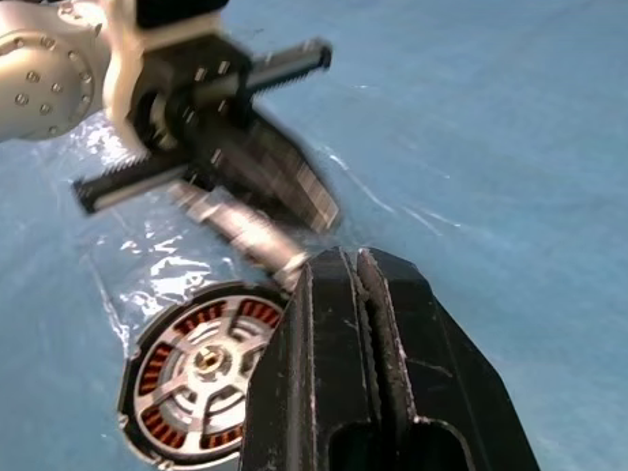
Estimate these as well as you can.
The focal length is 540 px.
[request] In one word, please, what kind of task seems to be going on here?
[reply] Assembly
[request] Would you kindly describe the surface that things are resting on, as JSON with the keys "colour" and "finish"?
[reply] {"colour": "blue", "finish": "shiny"}
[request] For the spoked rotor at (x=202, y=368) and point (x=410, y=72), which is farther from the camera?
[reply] point (x=410, y=72)
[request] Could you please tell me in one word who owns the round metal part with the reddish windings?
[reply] Unknown
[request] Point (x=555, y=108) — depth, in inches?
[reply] around 13.0 inches
